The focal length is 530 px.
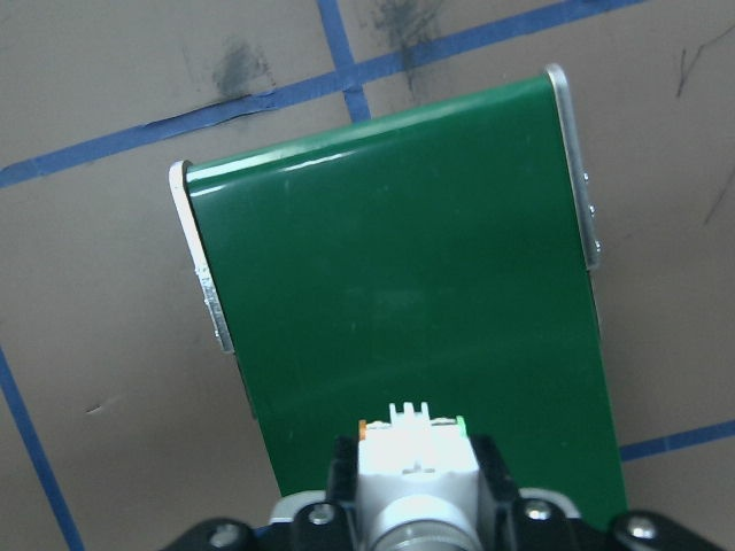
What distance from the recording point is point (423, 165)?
0.693ft

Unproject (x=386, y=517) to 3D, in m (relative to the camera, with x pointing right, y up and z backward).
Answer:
(0.003, -0.058, -0.126)

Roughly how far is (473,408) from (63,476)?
25.6 centimetres

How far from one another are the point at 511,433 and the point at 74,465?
0.849 ft

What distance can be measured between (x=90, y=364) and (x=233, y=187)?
0.543ft

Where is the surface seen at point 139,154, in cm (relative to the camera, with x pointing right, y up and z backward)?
(-12.5, 6.3, -28.2)

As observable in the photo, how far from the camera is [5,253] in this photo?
11.59 inches

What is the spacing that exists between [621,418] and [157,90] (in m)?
0.311

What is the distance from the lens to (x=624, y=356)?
0.969ft

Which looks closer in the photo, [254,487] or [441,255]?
[441,255]

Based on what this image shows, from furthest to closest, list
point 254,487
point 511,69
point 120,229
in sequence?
1. point 254,487
2. point 120,229
3. point 511,69

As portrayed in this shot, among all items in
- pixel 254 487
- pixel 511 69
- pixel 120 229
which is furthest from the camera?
pixel 254 487

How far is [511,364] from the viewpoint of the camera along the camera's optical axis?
0.740 feet

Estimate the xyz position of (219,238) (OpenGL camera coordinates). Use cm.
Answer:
(-6.3, 1.4, -21.7)

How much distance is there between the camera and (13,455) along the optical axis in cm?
31.7

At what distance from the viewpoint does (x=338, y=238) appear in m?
0.217

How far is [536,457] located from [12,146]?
30.9cm

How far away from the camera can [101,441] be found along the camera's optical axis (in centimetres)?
31.4

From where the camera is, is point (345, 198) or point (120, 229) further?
point (120, 229)

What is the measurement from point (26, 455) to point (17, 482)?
0.067 feet

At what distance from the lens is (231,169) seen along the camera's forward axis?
0.214 m

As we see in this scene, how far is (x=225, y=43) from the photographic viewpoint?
0.271 metres

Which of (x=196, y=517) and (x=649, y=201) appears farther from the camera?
(x=196, y=517)
